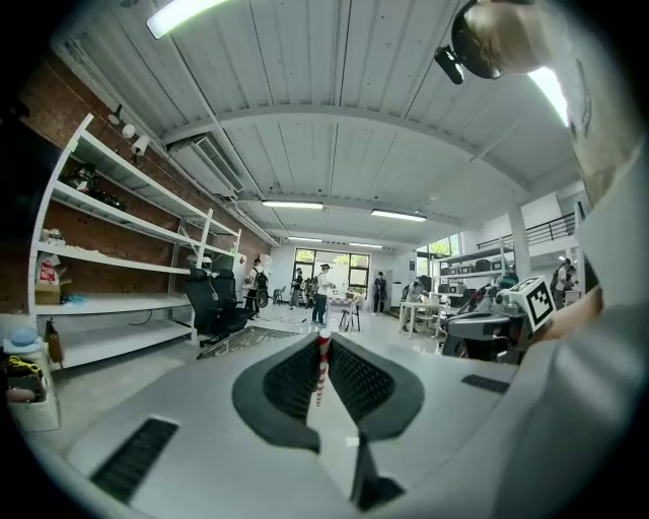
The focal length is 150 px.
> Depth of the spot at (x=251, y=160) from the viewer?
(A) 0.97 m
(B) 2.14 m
(B) 2.14 m
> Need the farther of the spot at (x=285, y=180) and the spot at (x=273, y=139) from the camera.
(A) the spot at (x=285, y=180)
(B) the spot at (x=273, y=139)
(A) the spot at (x=285, y=180)
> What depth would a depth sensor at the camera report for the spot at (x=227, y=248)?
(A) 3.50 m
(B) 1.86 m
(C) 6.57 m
(A) 3.50 m
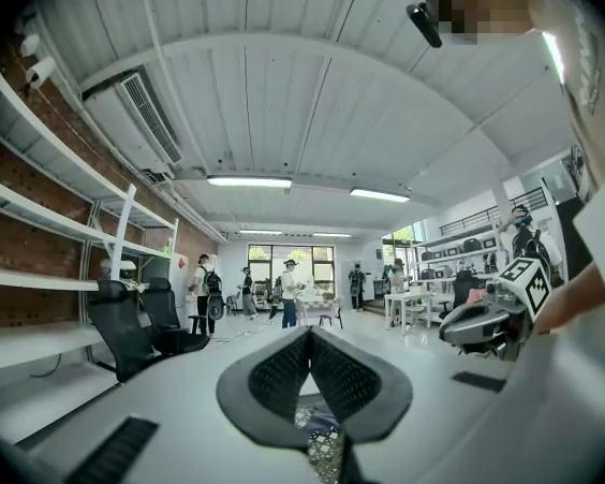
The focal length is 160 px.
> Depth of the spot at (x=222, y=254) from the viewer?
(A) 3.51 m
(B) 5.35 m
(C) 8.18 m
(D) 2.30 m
(B) 5.35 m
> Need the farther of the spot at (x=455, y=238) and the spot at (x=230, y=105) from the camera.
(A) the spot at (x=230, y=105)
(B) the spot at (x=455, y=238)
(B) the spot at (x=455, y=238)
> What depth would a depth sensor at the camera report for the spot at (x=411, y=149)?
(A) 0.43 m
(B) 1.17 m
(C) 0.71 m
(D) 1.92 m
(D) 1.92 m
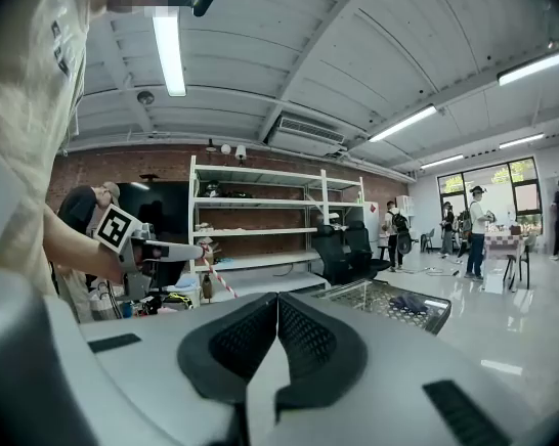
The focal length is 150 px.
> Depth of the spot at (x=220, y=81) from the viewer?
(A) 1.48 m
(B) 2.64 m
(A) 1.48 m
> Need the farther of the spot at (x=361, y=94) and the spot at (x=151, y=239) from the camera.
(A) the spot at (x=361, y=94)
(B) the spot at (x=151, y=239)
(A) the spot at (x=361, y=94)
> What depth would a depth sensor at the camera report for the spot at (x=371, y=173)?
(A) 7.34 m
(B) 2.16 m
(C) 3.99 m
(C) 3.99 m
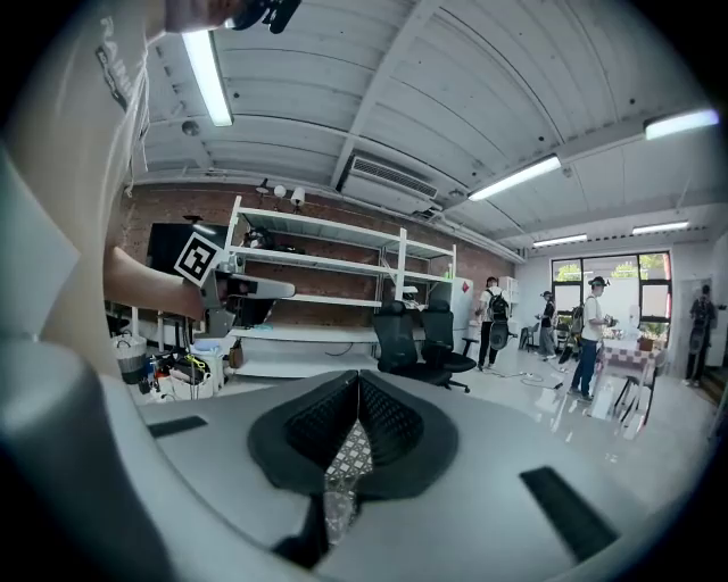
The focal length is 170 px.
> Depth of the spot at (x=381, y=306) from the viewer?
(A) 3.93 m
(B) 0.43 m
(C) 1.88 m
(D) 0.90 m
(C) 1.88 m
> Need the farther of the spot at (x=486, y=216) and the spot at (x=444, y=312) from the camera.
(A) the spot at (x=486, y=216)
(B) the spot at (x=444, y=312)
(A) the spot at (x=486, y=216)
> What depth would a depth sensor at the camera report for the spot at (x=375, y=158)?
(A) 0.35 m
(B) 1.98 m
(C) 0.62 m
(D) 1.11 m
(B) 1.98 m
